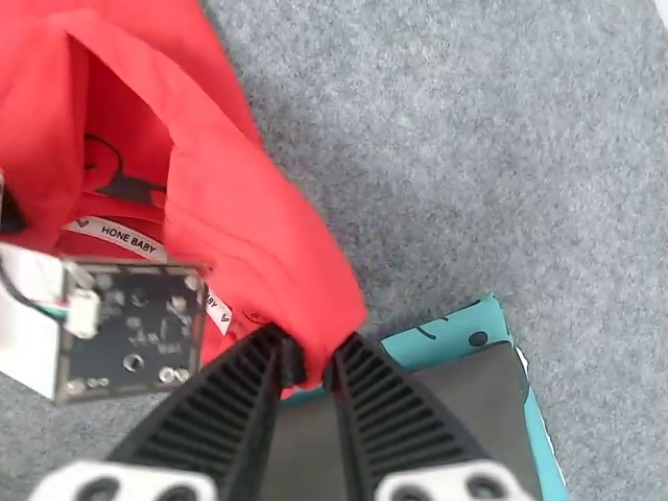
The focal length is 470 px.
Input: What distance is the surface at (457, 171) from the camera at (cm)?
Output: Estimated at 29.3 centimetres.
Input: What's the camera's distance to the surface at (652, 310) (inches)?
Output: Its depth is about 14.1 inches.
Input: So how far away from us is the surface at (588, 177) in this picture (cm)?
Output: Somewhere near 32.4 centimetres.
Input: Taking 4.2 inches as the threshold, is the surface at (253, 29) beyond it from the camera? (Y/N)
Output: Y
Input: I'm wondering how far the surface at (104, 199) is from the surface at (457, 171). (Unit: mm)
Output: About 197 millimetres.
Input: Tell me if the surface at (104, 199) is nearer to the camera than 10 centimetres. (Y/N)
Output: N
